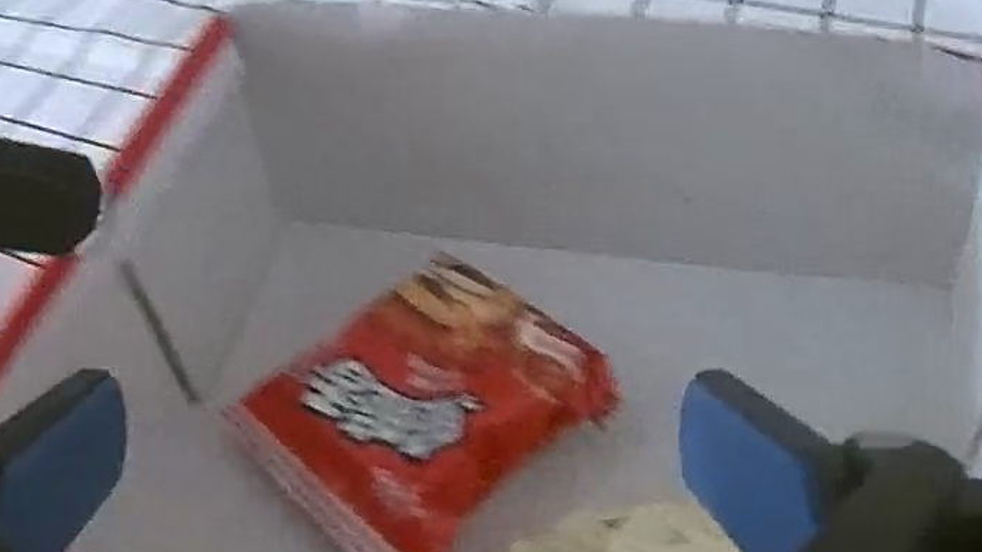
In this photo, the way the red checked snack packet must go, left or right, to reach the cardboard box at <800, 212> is right.
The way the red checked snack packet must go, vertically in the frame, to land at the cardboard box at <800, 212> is up.
